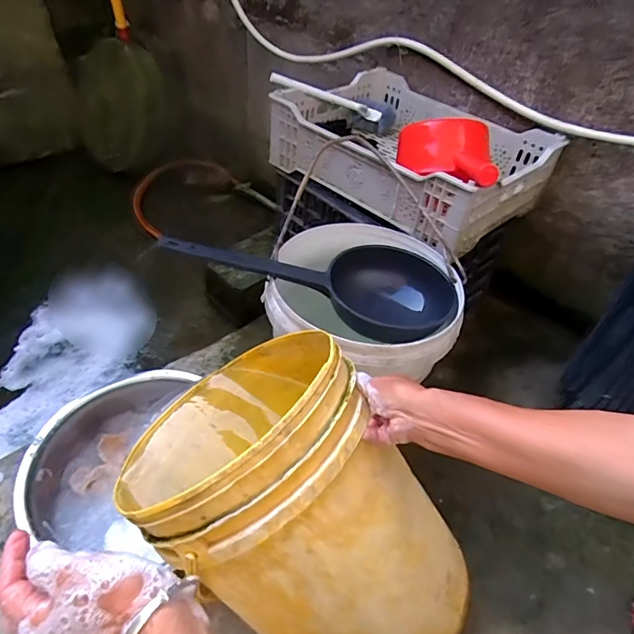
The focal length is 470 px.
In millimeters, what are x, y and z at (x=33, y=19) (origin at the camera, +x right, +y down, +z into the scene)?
(-1086, -1138, 1790)

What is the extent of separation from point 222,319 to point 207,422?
78.8 cm

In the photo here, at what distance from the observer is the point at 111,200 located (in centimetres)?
173.8

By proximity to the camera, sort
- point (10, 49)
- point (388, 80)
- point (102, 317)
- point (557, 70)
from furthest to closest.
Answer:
point (10, 49), point (102, 317), point (388, 80), point (557, 70)

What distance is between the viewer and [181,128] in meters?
1.949

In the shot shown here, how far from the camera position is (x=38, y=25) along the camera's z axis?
5.952 ft

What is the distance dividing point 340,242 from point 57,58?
1.771 meters

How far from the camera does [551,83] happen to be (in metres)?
0.997

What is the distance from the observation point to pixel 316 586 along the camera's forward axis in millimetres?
464

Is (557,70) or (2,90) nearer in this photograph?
(557,70)

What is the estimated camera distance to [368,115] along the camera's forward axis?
3.912 ft

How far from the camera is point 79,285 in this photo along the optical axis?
1.409 m

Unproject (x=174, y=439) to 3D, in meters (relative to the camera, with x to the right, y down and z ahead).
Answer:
(-0.192, 0.166, 0.631)

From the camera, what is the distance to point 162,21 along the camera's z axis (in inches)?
66.73

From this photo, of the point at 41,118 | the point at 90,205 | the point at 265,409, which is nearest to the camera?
the point at 265,409

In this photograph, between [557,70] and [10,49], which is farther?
[10,49]

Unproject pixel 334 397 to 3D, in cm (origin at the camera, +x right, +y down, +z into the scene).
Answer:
(1.8, 8.3, 48.1)

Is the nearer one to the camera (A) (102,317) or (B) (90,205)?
(A) (102,317)

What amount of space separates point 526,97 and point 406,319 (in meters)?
0.642

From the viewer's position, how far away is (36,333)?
131.4 centimetres

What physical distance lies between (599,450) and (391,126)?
1.073 meters

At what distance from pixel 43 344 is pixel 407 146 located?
108.8 centimetres

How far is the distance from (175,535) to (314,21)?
1.327 metres
